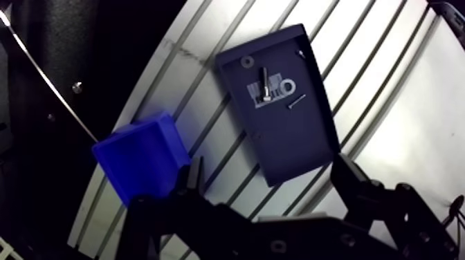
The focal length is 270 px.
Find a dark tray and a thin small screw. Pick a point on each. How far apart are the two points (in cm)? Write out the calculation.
Dark tray: at (293, 135), depth ≈ 39.2 cm
Thin small screw: at (301, 97), depth ≈ 37.0 cm
Offset in the image plane ≈ 5.5 cm
Depth offset = 39.2 - 37.0 = 2.2 cm
Straight-line distance = sqrt(offset in the image plane^2 + depth offset^2) = sqrt(5.5^2 + 2.2^2) = 5.9 cm
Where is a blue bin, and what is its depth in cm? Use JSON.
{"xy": [141, 155], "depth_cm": 40.1}
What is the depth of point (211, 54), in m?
0.362
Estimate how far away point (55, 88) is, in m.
1.323
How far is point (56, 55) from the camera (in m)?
1.262
